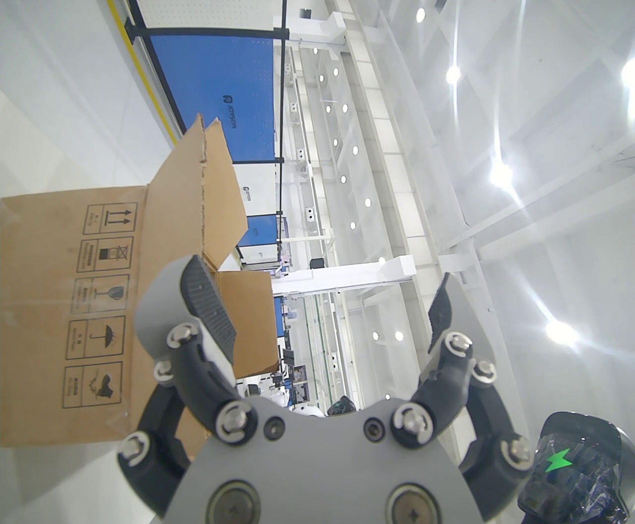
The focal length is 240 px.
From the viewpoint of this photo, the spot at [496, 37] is 3.2 meters away.
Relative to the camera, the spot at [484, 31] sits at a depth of 3.3 meters.
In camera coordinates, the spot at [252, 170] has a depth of 3.3 meters.
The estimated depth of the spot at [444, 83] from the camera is 4.2 meters.
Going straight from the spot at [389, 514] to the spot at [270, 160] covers 3.6 meters.
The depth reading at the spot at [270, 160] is 3.2 meters.
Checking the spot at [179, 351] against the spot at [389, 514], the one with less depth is the spot at [389, 514].
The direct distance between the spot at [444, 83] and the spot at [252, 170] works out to 3.9 meters.
